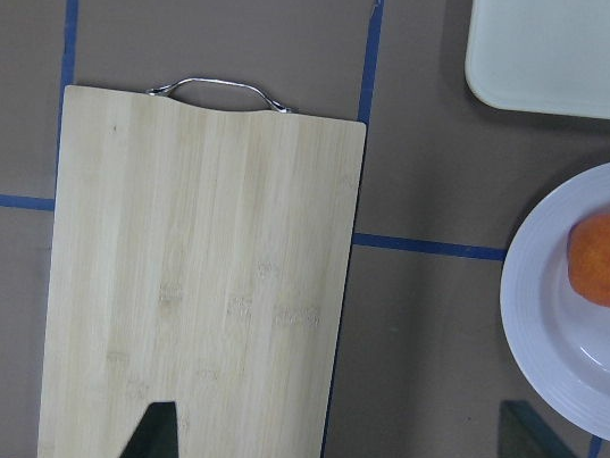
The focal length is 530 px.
Tell me the distance from the viewpoint to the spot at pixel 281,383.
(a) 45 cm (b) 9 cm (c) 16 cm (d) 26 cm
a
The spot at pixel 243,371 is how far from the camera?
(a) 44 cm (b) 131 cm (c) 226 cm (d) 76 cm
a
distance from camera to the spot at pixel 222,329?
(a) 44 cm (b) 25 cm (c) 14 cm
a
